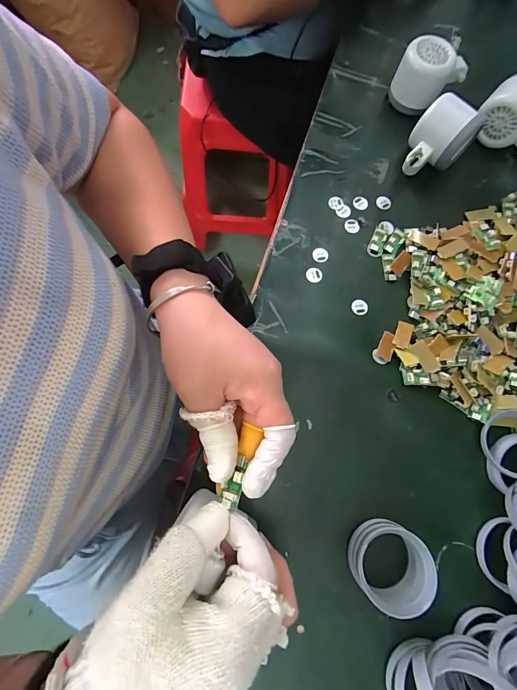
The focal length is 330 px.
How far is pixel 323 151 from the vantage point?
0.400 m

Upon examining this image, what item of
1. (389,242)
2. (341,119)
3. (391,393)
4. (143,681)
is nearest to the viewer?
(143,681)

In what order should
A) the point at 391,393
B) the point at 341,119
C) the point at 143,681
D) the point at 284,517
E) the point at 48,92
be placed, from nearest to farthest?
1. the point at 143,681
2. the point at 48,92
3. the point at 284,517
4. the point at 391,393
5. the point at 341,119

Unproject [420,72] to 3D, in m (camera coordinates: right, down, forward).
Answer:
(0.200, -0.338, 0.412)

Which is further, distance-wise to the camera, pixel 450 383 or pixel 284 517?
pixel 450 383

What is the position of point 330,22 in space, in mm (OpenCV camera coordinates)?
(122, -547, 564)

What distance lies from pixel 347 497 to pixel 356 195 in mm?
325

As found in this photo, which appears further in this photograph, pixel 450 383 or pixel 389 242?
pixel 389 242

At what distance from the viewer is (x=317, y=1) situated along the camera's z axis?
525mm

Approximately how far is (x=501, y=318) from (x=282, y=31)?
0.594 metres

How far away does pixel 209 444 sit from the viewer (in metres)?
0.216

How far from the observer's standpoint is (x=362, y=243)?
1.230 feet

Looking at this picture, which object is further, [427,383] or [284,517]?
[427,383]

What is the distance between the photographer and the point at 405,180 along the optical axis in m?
0.406

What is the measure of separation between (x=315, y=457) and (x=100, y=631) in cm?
19.5

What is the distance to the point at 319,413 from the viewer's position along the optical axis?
31.5 centimetres

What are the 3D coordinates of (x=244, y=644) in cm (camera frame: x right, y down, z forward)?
(-0.7, 15.1, 16.7)

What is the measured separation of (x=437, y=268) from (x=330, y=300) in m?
0.123

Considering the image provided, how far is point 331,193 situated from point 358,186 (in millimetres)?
36

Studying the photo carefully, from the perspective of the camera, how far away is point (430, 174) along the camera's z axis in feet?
1.337

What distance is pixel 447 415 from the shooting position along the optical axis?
12.62 inches

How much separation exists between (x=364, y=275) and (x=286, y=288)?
8.9cm

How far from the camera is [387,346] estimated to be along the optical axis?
333mm
